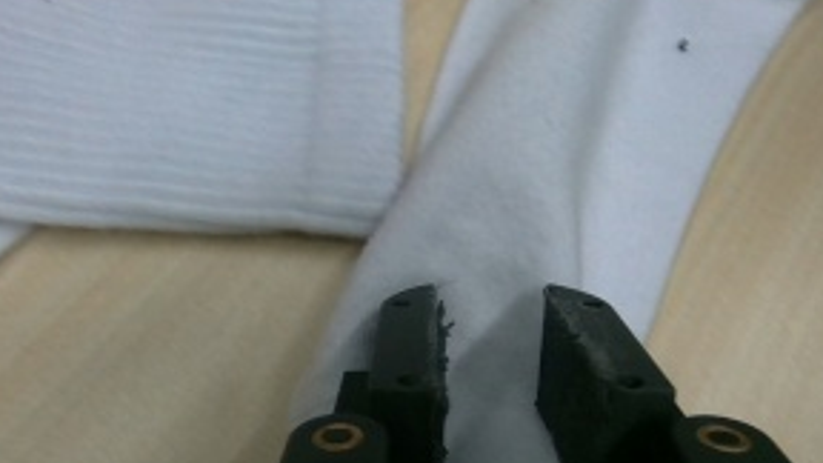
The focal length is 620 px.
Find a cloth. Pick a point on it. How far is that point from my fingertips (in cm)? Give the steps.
Where the fingertips would meet: pixel (490, 341), depth ≈ 11.4 cm
Cloth: pixel (612, 50), depth ≈ 14.9 cm
Forward = object depth - fingertip depth = 14.9 - 11.4 = 3.5 cm
Right of the fingertips ≈ 3.3 cm
Down from the fingertips ≈ -6.8 cm
Distance = √(forward² + right² + down²) = √(3.5² + 3.3² + (-6.8)²) = 8.3 cm
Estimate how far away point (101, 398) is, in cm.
11.3
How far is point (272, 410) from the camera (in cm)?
11.5
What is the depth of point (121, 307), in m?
0.120
